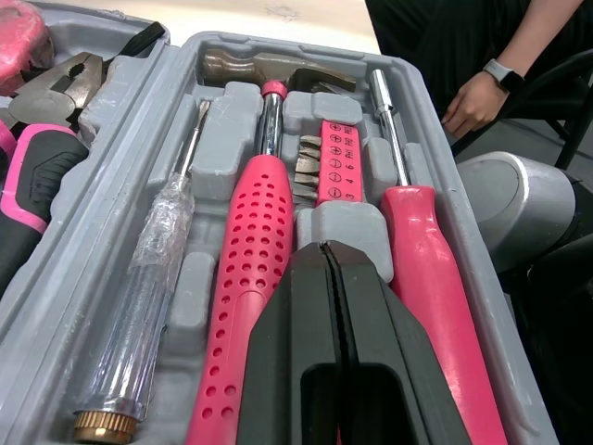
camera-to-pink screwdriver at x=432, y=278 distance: 10cm.
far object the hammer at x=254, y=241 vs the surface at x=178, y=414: The hammer at x=254, y=241.
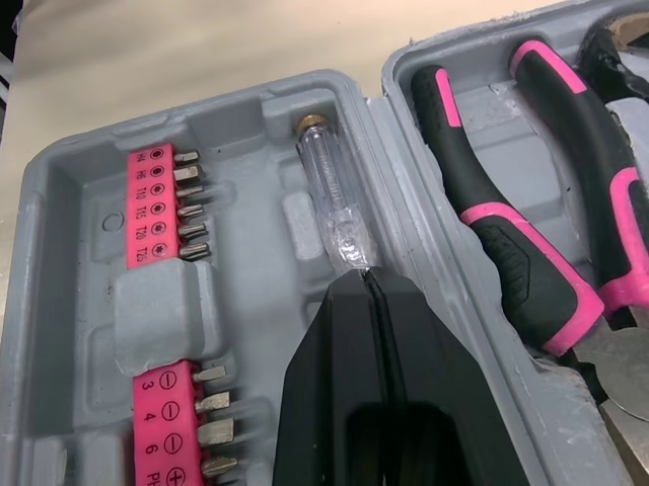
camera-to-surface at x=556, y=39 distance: 15cm.
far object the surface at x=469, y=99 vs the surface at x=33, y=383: The surface at x=469, y=99.
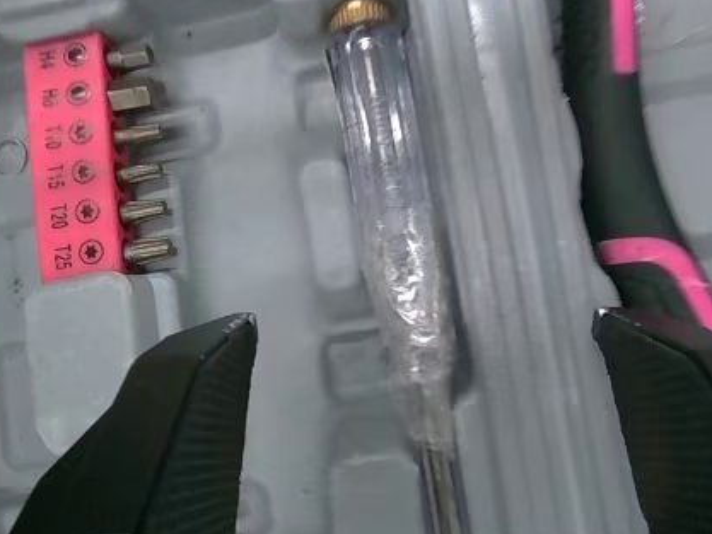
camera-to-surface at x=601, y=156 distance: 12cm.
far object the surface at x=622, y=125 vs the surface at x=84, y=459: The surface at x=622, y=125.
